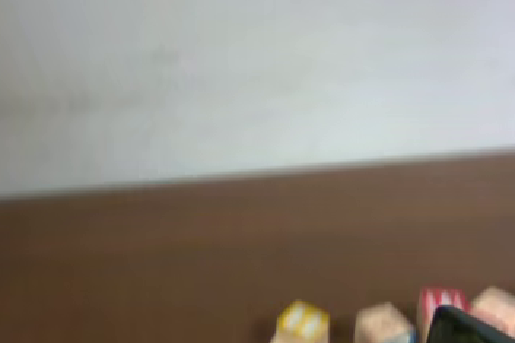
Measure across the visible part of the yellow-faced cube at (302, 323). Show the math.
Physical size ≈ 3.8 cm
Edge pixels: (284, 311), (327, 341)
Size in pixels = sqrt((327 - 284)^2 + (341 - 311)^2) = 52 px
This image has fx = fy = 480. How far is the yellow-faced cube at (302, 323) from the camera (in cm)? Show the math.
Depth = focal length * physical size / size in pixels = 480 * 3.8 / 52 = 35.1 cm
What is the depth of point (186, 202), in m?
0.613
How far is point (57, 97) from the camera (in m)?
0.620
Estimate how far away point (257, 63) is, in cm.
60.1
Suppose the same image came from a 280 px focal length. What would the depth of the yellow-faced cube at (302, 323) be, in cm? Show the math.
Depth = focal length * physical size / size in pixels = 280 * 3.8 / 52 = 20.5 cm
